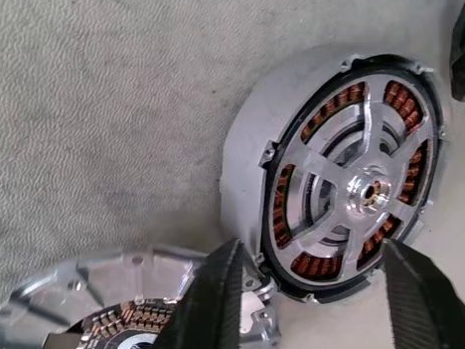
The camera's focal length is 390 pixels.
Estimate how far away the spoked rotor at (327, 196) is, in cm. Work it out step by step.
Real span ≈ 9.0 cm
Edge pixels: (315, 302), (344, 48)
Apparent span = √((344 − 315)² + (302 − 48)²) = 256 px
Depth = focal length × real span ÷ apparent span = 390 × 9.0 ÷ 256 = 13.7 cm
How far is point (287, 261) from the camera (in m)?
0.129
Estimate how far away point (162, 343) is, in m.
0.068
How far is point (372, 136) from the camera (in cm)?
13.1
